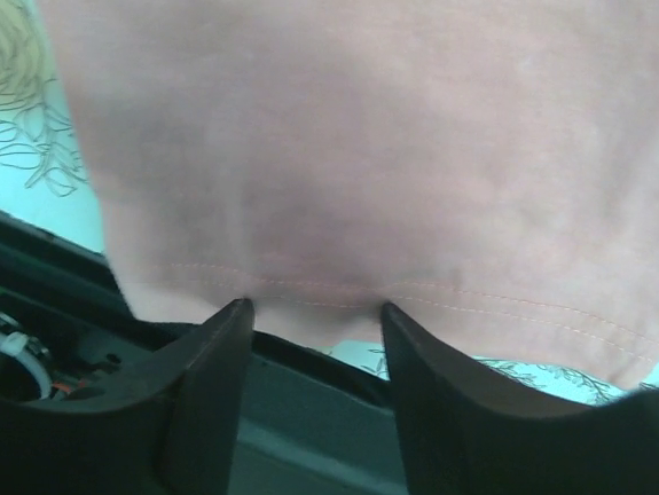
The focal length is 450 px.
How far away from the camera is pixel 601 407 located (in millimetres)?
35

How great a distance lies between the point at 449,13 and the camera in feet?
0.323

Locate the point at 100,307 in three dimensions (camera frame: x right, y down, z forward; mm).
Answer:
(-90, 24, 172)

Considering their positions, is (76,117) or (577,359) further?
(577,359)

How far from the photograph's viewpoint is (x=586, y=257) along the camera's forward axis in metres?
0.131

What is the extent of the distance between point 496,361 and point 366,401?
5.5cm

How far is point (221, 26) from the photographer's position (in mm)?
104

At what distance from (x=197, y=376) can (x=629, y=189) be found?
115mm

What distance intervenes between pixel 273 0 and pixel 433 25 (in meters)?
0.036

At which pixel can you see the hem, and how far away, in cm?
[440, 295], 14.2 cm

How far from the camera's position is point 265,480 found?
9.06 inches

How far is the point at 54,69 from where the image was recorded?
0.114 metres

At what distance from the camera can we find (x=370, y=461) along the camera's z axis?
8.16 inches

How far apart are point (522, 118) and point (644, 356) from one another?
0.096 meters

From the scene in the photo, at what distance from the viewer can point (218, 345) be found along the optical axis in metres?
0.104

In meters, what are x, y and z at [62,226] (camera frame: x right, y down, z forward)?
(-0.088, -0.007, 0.144)

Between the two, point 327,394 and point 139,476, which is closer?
point 139,476

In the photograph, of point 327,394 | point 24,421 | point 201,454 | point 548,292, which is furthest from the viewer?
point 327,394
